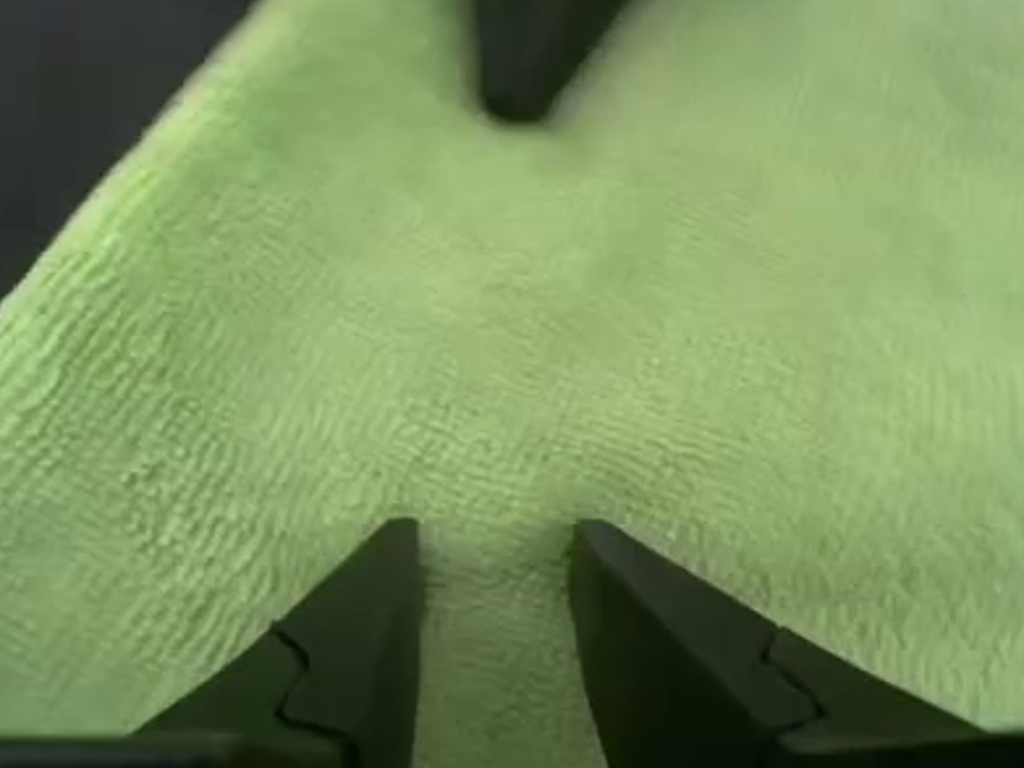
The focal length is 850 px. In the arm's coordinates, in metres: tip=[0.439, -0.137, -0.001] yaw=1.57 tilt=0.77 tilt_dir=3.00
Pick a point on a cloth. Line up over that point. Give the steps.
Cloth: at (491, 554)
Spot straight below the gripper: (493, 571)
Error right in the image ≈ 0.000 m
Error up in the image ≈ 0.002 m
Image right, in the arm's axes = (cos(yaw), sin(yaw)) = (cos(1.57), sin(1.57)) = (0.001, 1.000)
Image up, in the arm's axes = (-sin(yaw), cos(yaw)) = (-1.000, 0.001)
Move = error right · image right + error up · image up = 0.000 · (0.001, 1.000) + 0.002 · (-1.000, 0.001) = (-0.002, 0.000) m
Goal = tip + move = (0.439, -0.137) + (-0.002, 0.000) = (0.437, -0.137) m
Distance to move = √((-0.002)² + 0.000²) = 0.002 m
Lined up already (within 0.02 m)? 0.002 < 0.02, so yes
